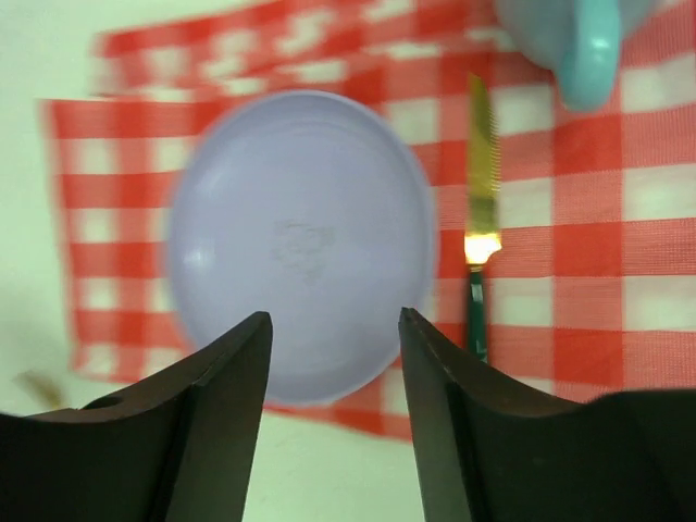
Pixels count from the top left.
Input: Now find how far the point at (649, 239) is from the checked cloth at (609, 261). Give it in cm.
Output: 2.1cm
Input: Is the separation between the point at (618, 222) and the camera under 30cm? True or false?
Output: True
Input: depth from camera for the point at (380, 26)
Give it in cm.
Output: 27.3cm
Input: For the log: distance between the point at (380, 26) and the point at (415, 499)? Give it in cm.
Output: 30.3cm
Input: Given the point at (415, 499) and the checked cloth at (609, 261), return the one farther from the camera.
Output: The point at (415, 499)
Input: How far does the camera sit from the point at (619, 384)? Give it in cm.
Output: 21.1cm
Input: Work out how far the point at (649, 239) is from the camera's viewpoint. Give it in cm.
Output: 21.3cm
